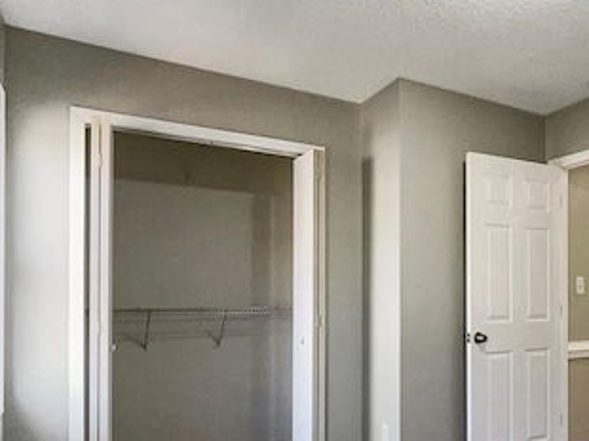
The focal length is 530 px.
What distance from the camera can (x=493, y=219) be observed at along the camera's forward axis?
320 cm

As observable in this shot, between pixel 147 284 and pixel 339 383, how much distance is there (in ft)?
5.05

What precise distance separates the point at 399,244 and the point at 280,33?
1301 millimetres

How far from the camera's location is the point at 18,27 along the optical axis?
300cm

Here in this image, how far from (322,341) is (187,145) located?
1.83m

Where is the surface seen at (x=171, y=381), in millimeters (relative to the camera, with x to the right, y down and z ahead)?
(-833, 1161, 3877)

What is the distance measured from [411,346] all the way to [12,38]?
2603 millimetres

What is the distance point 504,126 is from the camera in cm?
349

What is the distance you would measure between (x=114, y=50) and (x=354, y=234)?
169cm

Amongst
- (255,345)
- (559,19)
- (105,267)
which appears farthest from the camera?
(255,345)

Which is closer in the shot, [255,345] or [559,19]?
[559,19]

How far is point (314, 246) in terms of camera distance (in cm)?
320

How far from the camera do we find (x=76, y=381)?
2.82 m

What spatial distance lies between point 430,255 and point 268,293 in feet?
4.98

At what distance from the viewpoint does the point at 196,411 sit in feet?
12.7

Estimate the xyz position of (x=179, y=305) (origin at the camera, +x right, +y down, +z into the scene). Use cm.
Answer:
(-78, 63, 397)

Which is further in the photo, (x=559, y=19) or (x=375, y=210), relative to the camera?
(x=375, y=210)

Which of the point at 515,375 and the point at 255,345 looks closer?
the point at 515,375

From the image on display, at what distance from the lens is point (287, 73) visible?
3.27 m

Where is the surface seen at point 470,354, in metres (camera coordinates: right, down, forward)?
(1.09, 0.83, 3.04)

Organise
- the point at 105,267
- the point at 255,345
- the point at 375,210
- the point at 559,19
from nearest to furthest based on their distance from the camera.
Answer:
the point at 559,19, the point at 105,267, the point at 375,210, the point at 255,345

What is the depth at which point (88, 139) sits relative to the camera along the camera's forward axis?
3001 millimetres

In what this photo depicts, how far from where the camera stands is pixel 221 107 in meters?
3.33
